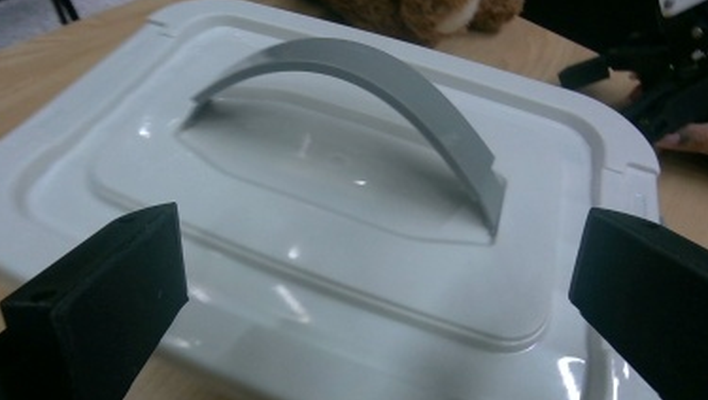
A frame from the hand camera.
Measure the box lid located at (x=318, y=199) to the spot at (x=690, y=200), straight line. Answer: Roughly 346 millimeters
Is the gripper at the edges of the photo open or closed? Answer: The gripper is open, with its two jaws spread wide apart.
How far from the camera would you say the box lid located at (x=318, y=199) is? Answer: Roughly 148 millimeters
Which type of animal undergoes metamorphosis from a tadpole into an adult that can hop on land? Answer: A frog or toad.
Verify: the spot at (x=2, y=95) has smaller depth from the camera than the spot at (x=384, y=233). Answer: No
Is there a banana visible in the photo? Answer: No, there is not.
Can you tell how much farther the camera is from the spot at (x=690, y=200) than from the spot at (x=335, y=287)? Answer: Roughly 215 millimeters
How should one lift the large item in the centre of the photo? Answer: It should be grasped by its arched grey handle and lifted steadily while being kept level.
